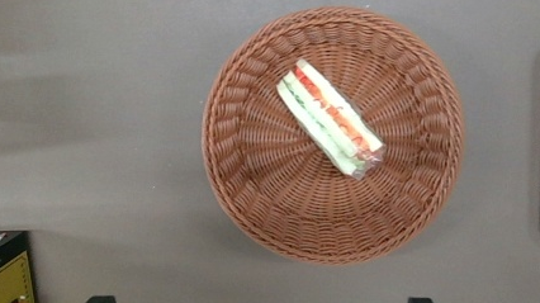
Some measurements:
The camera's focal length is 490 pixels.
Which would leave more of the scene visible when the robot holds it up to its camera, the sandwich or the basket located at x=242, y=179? The sandwich
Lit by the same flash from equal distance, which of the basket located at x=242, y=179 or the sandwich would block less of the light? The sandwich
